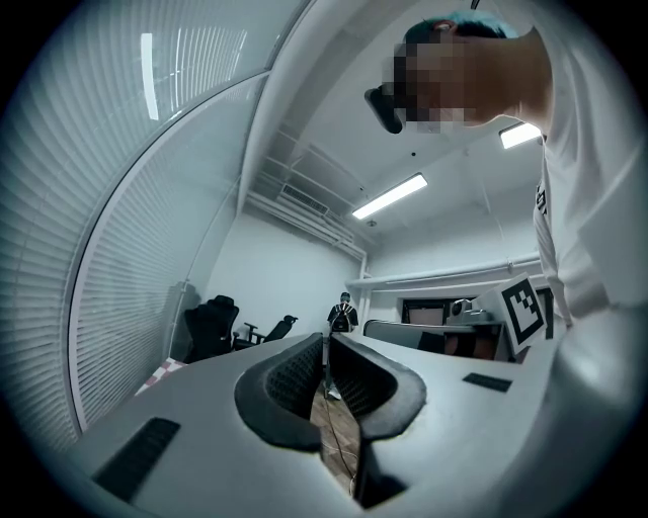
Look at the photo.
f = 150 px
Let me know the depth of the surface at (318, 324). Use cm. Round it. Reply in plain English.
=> In this image, the depth of the surface at (318, 324) is roughly 294 cm.
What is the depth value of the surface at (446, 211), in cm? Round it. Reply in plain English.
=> In camera coordinates, the surface at (446, 211) has a depth of 236 cm.
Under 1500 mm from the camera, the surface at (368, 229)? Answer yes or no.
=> no
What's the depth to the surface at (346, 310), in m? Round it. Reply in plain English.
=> The distance between the lens and the surface at (346, 310) is 2.44 m.
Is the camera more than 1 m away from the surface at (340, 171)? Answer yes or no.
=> yes
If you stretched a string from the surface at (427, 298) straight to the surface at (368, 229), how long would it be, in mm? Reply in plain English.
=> Measured point to point, the surface at (427, 298) and the surface at (368, 229) are 1964 mm apart.
